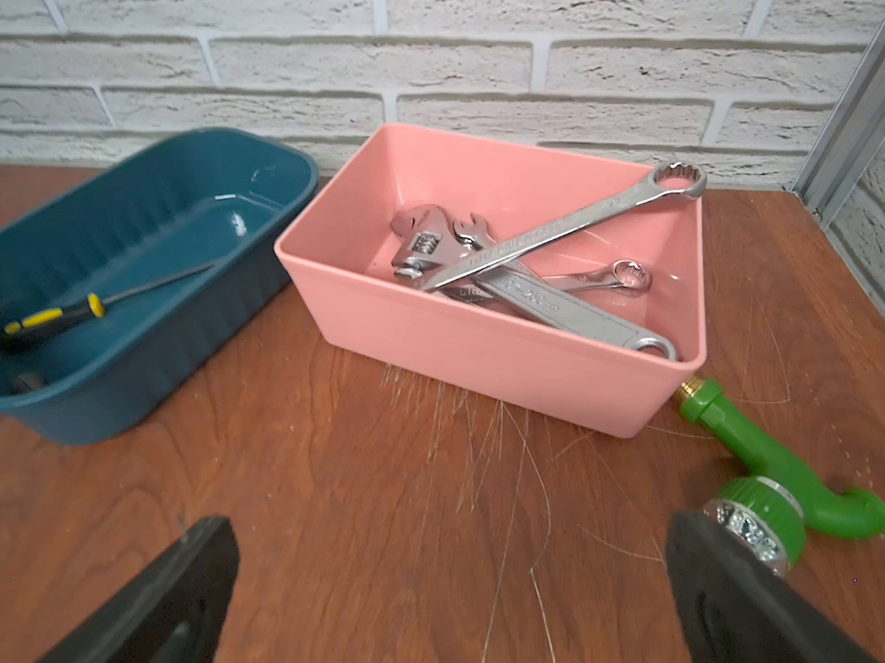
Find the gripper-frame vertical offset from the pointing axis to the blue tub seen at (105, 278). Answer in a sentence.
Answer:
The TCP, moving up or down in the gripper frame to center on the blue tub seen at (105, 278), needs to go 7.2 cm down.
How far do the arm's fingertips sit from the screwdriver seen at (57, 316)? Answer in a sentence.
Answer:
It measures 37.4 cm.
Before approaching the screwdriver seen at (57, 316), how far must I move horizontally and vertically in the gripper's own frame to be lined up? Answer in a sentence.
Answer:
The in-plane displacement from the gripper axis to the screwdriver seen at (57, 316) amounts to 29.3 cm to the left and 7.7 cm down.
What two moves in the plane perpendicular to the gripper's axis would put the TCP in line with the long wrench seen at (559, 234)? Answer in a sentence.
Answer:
To center the long wrench seen at (559, 234) on the tool axis, the gripper moves 6.9 cm to the right and 3.0 cm down.
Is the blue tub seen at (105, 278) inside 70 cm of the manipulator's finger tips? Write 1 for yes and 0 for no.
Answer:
1
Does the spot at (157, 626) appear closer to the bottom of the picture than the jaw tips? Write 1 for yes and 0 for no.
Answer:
1.
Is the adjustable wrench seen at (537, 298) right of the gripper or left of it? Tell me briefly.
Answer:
From what I can see, right.
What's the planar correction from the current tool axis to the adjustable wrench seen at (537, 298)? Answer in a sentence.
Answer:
The sideways and vertical offset from the gripper's axis to the adjustable wrench seen at (537, 298) is 4.9 cm to the right and 5.9 cm down.
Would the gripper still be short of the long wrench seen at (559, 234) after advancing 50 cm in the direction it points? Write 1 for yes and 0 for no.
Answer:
0
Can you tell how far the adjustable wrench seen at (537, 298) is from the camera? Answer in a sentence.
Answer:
The adjustable wrench seen at (537, 298) sits about 31.4 cm away.
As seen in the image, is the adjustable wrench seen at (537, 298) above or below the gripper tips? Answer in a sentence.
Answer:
In the image, the adjustable wrench seen at (537, 298) is above the gripper tips.
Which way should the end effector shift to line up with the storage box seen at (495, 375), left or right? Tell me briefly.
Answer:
The storage box seen at (495, 375)? right.
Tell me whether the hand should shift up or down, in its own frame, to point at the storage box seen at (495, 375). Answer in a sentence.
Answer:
In the tool frame, pointing straight at the storage box seen at (495, 375) requires the gripper to move down.
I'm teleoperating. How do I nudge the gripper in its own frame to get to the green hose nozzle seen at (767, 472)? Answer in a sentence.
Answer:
In the end effector's frame, the offset from the fingertips to the green hose nozzle seen at (767, 472) is 15.9 cm to the right, 10.0 cm down and 11.2 cm forward.
